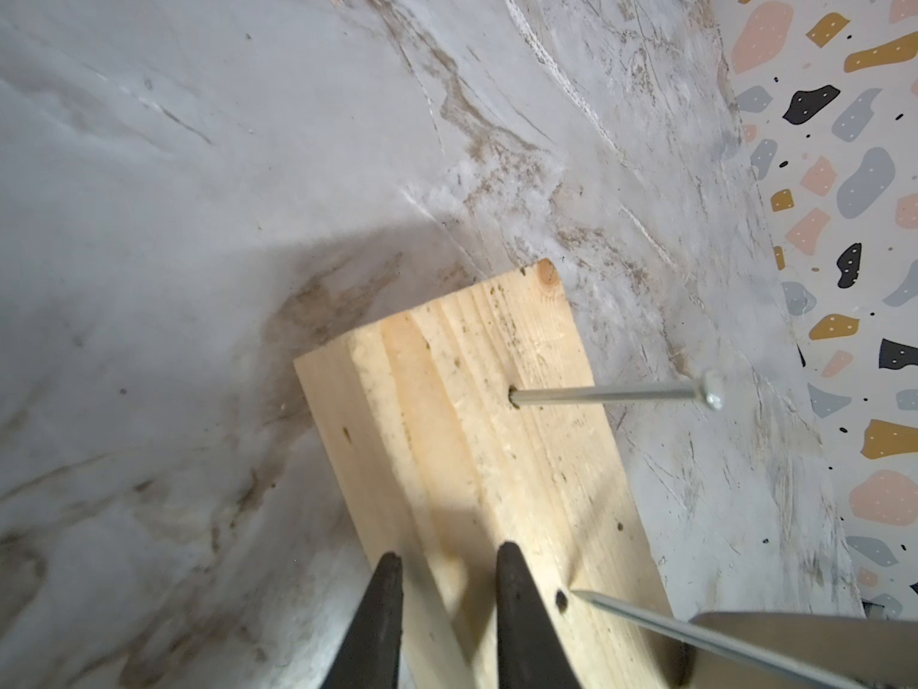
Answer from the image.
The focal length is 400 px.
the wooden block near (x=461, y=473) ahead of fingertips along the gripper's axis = 8mm
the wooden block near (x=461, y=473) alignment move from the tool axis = 7mm right, then 21mm up
